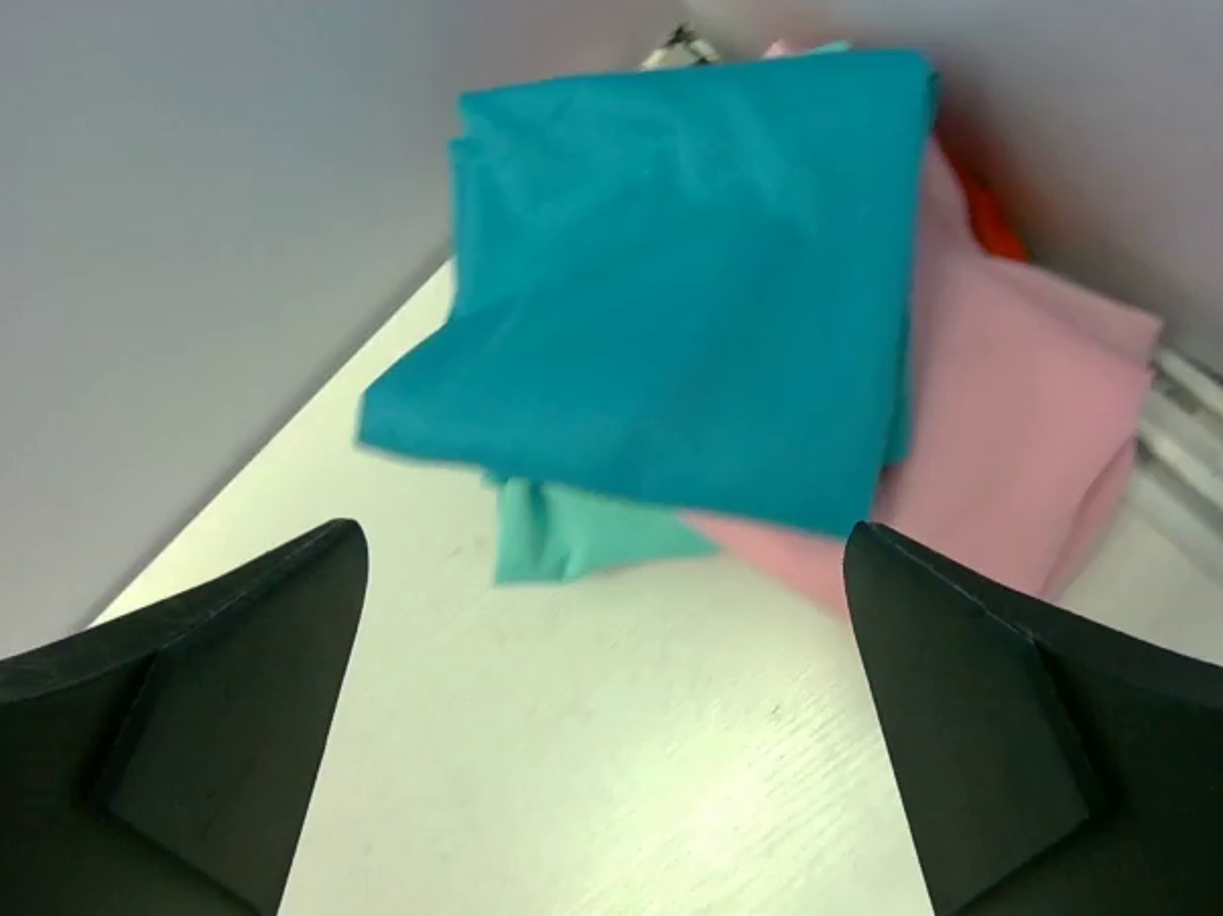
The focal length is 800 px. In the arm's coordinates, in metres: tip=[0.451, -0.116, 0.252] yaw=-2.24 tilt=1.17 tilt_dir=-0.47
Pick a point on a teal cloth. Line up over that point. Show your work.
Teal cloth: pixel (687, 236)
Spot straight below the gripper: (808, 584)
Error right in the image ≈ -0.034 m
Error up in the image ≈ 0.145 m
Image right, in the arm's axes = (cos(yaw), sin(yaw)) = (cos(-2.24), sin(-2.24)) = (-0.620, -0.784)
Image up, in the arm's axes = (-sin(yaw), cos(yaw)) = (0.784, -0.620)
Move = error right · image right + error up · image up = -0.034 · (-0.620, -0.784) + 0.145 · (0.784, -0.620) = (0.135, -0.063) m
Target = tip + move = (0.451, -0.116) + (0.135, -0.063) = (0.586, -0.179) m
Length of the move = √(0.135² + (-0.063)²) = 0.149 m
Lined up before the move (within 0.02 m)? 0.149 ≥ 0.02, so no
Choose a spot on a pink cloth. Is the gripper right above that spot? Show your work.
Pink cloth: pixel (1031, 362)
Spot straight below the gripper: (808, 584)
Error right in the image ≈ 0.090 m
Error up in the image ≈ 0.081 m
Image right, in the arm's axes = (cos(yaw), sin(yaw)) = (cos(-2.24), sin(-2.24)) = (-0.620, -0.784)
Image up, in the arm's axes = (-sin(yaw), cos(yaw)) = (0.784, -0.620)
Move = error right · image right + error up · image up = 0.090 · (-0.620, -0.784) + 0.081 · (0.784, -0.620) = (0.008, -0.121) m
Target = tip + move = (0.451, -0.116) + (0.008, -0.121) = (0.459, -0.237) m
Length of the move = √(0.008² + (-0.121)²) = 0.121 m
Lined up (within 0.02 m)? 0.121 ≥ 0.02, so no
